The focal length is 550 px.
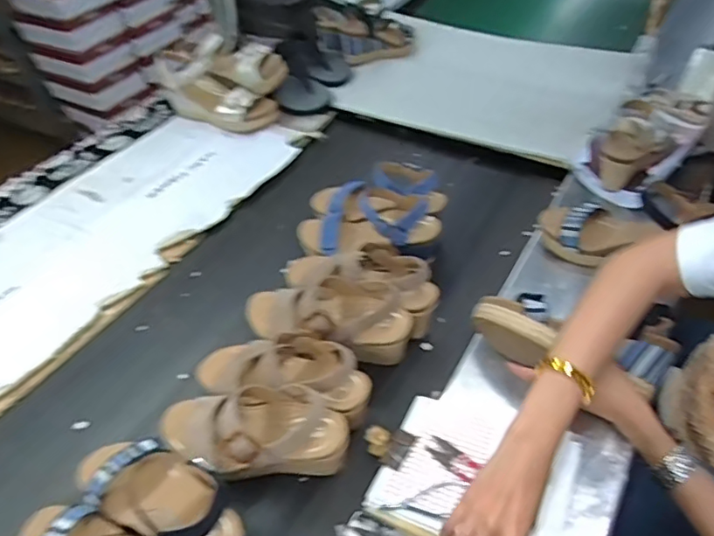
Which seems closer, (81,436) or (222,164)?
(81,436)

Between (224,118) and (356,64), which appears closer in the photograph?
(224,118)

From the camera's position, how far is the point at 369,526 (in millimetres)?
609

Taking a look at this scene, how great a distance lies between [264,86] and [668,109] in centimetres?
84.4

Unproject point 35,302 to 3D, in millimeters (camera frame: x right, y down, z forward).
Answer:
(-503, 56, 936)

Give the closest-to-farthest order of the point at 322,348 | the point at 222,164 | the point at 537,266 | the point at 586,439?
the point at 586,439 < the point at 322,348 < the point at 537,266 < the point at 222,164

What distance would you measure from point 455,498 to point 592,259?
0.43 m

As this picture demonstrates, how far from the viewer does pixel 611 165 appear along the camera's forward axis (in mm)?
930

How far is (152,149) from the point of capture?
1204 mm

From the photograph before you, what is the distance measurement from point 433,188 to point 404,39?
2.380ft

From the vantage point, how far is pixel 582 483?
0.59 meters

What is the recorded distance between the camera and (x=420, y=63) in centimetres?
137.3

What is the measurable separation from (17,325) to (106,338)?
14.1 cm

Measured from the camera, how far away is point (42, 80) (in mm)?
2486

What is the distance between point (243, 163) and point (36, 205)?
383 mm

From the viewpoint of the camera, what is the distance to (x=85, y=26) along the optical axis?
2.31 meters

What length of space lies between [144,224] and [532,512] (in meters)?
0.84

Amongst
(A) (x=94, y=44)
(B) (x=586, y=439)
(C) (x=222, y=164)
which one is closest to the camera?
(B) (x=586, y=439)

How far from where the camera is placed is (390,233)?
82.0 centimetres

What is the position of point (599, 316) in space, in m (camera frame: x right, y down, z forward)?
(0.272, 0.054, 0.592)

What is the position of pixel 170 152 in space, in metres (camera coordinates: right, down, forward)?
(-0.377, -0.236, 1.193)

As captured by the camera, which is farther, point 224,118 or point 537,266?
point 224,118

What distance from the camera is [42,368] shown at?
850 mm
